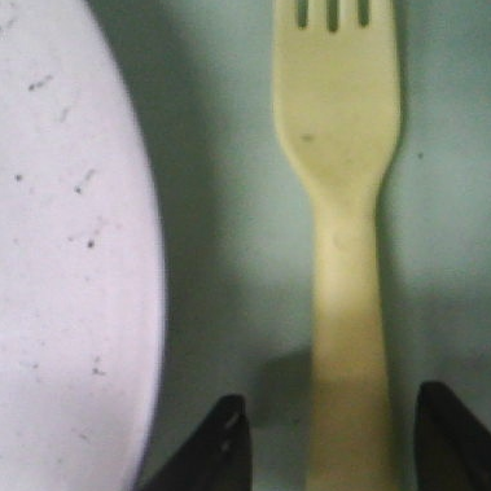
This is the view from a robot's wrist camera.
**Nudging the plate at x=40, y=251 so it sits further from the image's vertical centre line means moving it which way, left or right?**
left

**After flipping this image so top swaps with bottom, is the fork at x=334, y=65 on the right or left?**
right

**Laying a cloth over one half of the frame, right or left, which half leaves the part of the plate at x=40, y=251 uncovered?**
right

